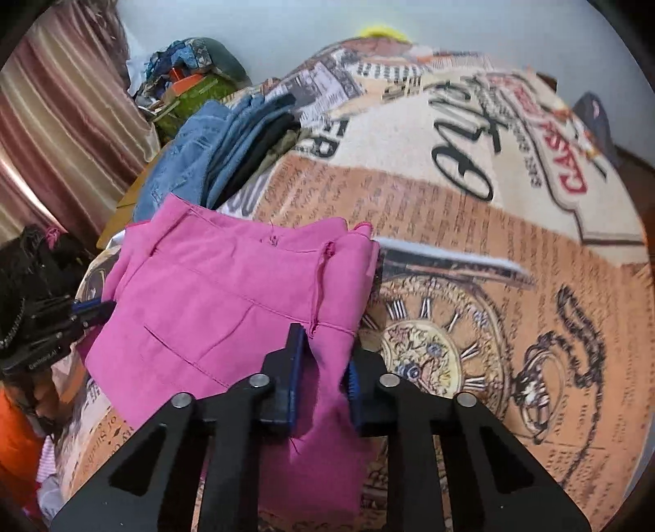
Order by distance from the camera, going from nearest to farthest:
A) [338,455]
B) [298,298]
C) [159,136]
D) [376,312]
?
[338,455] → [298,298] → [376,312] → [159,136]

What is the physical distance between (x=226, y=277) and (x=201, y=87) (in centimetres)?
161.9

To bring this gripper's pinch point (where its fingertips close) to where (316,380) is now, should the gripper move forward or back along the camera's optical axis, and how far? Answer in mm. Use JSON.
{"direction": "back", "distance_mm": 33}

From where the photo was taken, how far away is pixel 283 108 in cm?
35.4

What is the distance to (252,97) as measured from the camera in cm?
36.9

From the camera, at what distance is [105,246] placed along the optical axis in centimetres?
54.5

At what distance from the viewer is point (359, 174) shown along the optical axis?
0.643 ft

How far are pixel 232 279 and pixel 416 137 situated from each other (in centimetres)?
18.9

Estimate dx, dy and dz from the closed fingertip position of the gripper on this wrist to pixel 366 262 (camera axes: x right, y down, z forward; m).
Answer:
(0.023, -0.041, 0.001)

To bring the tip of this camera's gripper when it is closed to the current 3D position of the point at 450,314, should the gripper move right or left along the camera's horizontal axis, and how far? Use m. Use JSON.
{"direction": "right", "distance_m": 0.077}

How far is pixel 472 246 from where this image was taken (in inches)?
5.92

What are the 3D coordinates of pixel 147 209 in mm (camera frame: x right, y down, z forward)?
(-260, -94, 309)

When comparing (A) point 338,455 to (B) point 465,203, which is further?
(B) point 465,203

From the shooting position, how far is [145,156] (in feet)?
4.18

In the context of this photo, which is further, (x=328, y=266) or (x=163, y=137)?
(x=163, y=137)

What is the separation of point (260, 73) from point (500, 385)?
1.80 metres

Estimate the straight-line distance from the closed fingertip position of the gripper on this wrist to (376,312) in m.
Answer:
0.04

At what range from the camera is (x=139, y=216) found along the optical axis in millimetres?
322

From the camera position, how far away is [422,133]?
18.8 centimetres

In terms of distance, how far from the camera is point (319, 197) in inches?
7.90

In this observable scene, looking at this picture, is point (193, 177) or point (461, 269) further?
point (193, 177)

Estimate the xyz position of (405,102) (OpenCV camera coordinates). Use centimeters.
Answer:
(9.1, -18.1, 21.6)

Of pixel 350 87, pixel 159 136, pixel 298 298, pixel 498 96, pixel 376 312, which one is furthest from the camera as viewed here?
pixel 159 136

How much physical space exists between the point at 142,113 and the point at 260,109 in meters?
1.63

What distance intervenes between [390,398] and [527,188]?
20.2 cm

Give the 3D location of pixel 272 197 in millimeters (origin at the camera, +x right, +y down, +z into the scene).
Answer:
(-41, -64, 208)

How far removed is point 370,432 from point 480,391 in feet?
0.30
